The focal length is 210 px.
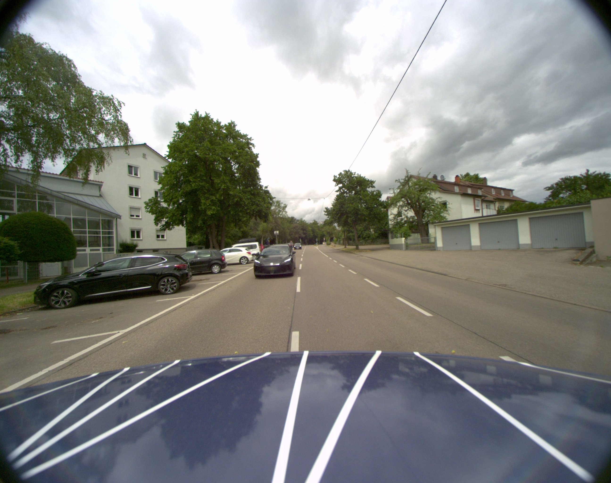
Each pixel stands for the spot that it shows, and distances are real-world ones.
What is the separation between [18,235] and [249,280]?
12.7 metres

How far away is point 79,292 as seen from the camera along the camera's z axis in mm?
6331

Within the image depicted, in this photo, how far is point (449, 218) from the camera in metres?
29.3

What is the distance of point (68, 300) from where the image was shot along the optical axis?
242 inches

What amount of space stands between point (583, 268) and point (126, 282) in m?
16.5

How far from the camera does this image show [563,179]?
26.2 meters

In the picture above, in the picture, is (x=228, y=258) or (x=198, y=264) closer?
(x=198, y=264)

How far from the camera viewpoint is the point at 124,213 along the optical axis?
83.7 feet

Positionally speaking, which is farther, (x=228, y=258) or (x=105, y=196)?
(x=105, y=196)

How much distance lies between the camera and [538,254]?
12502 mm

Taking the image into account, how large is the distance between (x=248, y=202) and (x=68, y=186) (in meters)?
18.2

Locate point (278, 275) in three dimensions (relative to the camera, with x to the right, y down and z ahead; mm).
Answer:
(-1261, 1412, 9650)

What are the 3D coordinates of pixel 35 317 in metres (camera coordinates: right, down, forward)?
(-7.60, 2.06, 6.02)

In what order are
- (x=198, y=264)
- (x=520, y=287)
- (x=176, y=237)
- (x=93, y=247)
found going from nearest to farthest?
(x=520, y=287), (x=198, y=264), (x=93, y=247), (x=176, y=237)

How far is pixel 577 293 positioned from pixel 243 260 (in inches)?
665

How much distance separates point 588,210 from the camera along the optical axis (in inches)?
487

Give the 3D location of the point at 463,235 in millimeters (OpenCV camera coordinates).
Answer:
(13025, -666, 17800)

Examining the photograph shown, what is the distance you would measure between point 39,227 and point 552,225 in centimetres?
3053

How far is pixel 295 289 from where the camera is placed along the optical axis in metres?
7.68

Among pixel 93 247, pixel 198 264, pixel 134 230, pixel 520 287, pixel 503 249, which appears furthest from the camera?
pixel 134 230

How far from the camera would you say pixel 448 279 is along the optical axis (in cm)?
864

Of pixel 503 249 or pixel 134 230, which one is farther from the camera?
pixel 134 230

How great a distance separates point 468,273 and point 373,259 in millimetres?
8804
